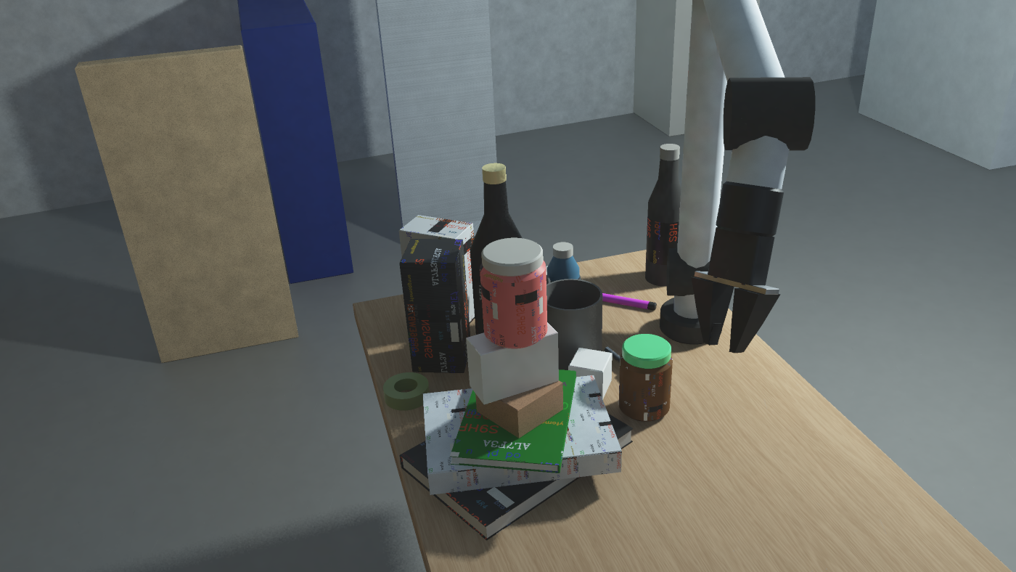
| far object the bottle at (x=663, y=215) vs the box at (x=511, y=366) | bottle |
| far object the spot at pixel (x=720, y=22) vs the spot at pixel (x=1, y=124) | spot at pixel (x=1, y=124) |
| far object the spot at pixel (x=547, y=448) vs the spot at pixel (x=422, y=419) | spot at pixel (x=422, y=419) |
